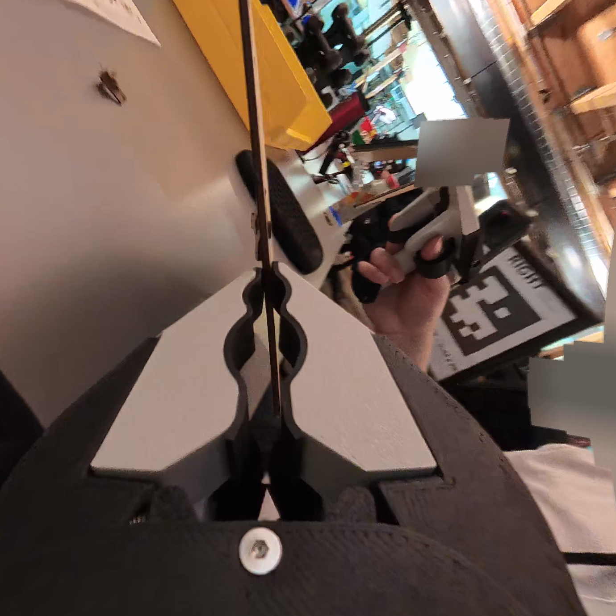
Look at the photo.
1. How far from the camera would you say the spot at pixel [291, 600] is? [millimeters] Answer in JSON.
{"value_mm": 46}
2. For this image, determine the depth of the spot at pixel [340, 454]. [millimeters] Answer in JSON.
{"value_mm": 68}
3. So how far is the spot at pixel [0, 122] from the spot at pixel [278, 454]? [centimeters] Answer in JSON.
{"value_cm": 24.7}
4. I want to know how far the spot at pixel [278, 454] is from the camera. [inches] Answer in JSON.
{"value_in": 9.1}
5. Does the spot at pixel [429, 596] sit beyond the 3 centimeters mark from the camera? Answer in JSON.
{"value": true}
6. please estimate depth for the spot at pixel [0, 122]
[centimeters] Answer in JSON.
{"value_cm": 17.1}
